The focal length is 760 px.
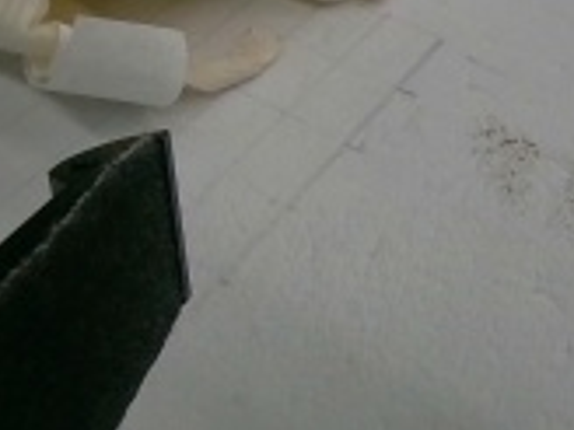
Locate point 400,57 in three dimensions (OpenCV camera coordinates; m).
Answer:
(0.033, -0.045, 0.213)

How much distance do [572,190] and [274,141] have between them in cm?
7.7

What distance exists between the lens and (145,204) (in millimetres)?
92

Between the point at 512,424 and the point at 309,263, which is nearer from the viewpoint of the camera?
the point at 512,424

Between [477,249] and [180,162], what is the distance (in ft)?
0.256

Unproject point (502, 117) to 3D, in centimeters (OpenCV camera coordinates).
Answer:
(5.7, -2.6, 19.5)

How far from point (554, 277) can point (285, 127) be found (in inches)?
3.13

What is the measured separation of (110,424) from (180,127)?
129mm

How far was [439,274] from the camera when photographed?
6.68 inches

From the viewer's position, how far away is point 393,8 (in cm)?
22.6

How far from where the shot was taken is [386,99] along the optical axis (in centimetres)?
20.4

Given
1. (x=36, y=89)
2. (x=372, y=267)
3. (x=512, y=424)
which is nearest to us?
(x=512, y=424)

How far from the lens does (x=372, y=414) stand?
154 mm

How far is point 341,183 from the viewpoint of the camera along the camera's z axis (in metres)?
0.189

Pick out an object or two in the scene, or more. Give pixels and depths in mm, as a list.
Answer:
- small white label (110, 61): 191 mm

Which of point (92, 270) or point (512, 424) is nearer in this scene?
point (92, 270)

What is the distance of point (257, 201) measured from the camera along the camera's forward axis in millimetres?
189

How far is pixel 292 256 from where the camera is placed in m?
0.178
